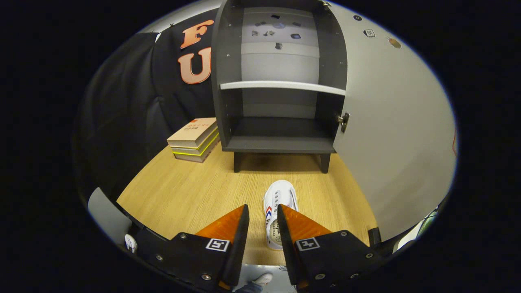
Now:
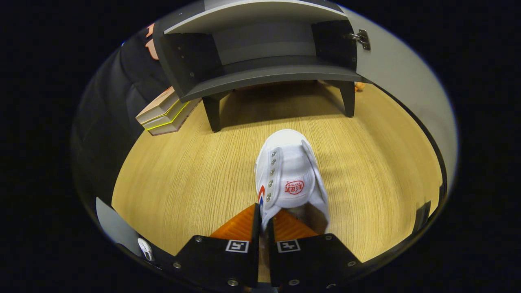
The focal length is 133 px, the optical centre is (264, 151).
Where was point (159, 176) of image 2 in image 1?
[188, 194]
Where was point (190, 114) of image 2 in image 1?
[212, 151]
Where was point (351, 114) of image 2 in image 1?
[326, 171]
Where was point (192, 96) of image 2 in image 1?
[231, 149]
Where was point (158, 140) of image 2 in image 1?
[183, 164]
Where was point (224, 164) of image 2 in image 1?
[243, 194]
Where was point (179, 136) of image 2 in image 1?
[205, 167]
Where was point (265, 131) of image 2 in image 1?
[269, 178]
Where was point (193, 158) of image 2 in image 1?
[220, 187]
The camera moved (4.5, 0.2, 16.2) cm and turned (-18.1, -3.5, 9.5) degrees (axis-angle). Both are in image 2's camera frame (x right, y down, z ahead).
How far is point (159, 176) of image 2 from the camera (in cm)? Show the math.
In image 1: (188, 194)
Lens distortion: too large to triangulate
Depth by eye ≈ 23.2 cm
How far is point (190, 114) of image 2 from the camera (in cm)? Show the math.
In image 1: (212, 151)
Lens distortion: too large to triangulate
Depth by eye ≈ 39.2 cm
